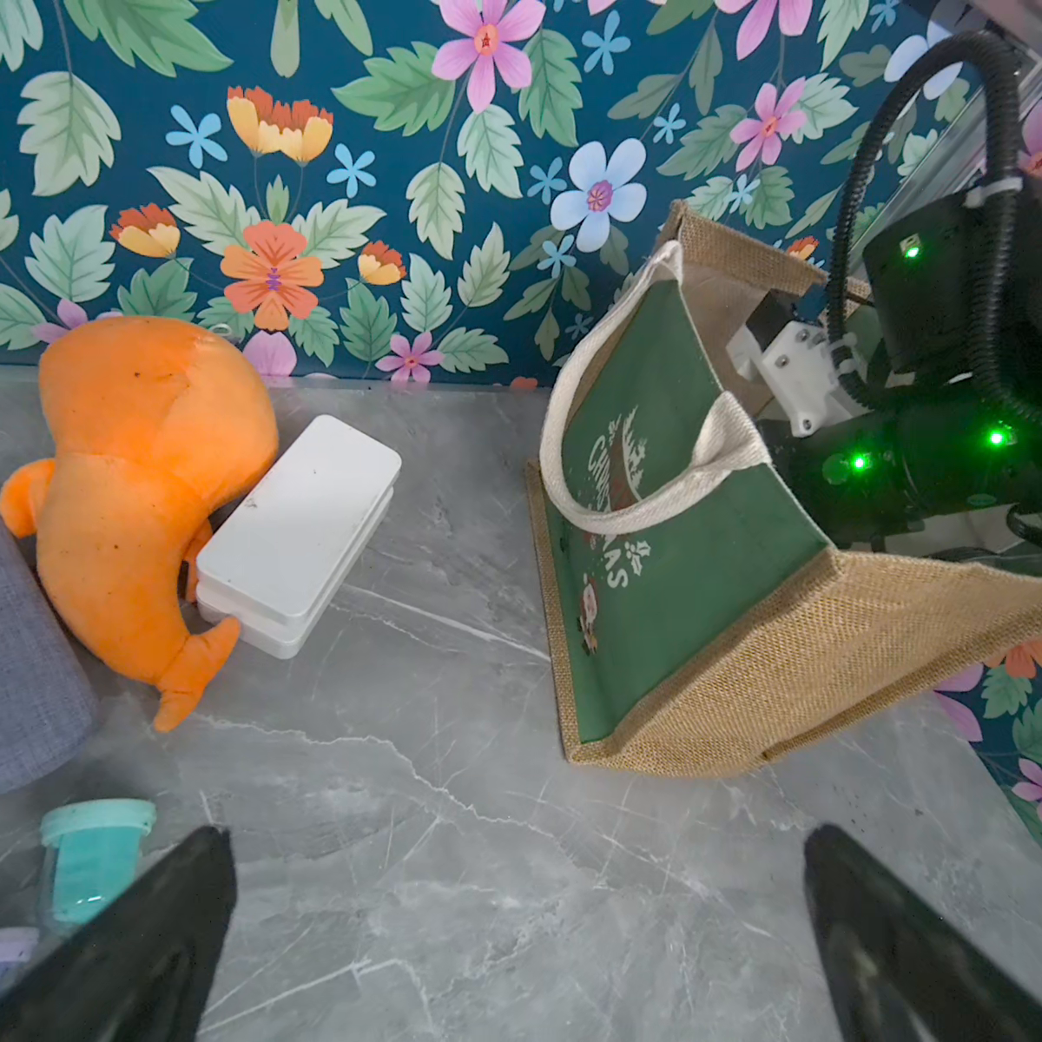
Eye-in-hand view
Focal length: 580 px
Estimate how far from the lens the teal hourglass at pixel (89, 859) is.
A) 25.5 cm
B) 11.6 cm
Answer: A
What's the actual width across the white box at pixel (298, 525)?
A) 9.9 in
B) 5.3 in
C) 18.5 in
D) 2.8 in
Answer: D
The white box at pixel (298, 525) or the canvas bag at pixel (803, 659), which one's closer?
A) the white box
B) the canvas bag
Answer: B
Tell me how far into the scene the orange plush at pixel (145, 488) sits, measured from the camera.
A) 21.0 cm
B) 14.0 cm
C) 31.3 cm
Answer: C
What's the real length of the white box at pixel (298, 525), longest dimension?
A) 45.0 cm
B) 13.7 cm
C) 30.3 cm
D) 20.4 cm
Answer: B
